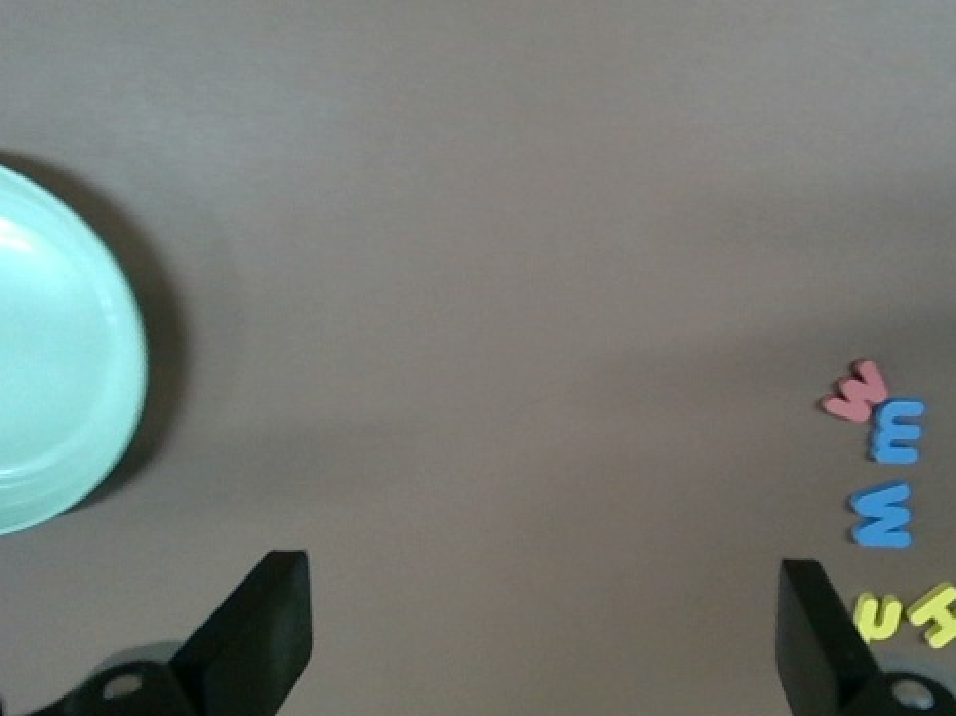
Question: How far in front of the tool tip does the green plate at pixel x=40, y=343 sit along the tool axis, ignoring sideways offset?
Answer: 24.6 centimeters

Question: Work out how far left or right the blue letter at pixel x=883, y=524 is from the claw.
Answer: right by 17.6 centimeters

Question: In the end effector frame, what up/down move lines me up with the green plate?
Answer: up by 1.6 centimeters

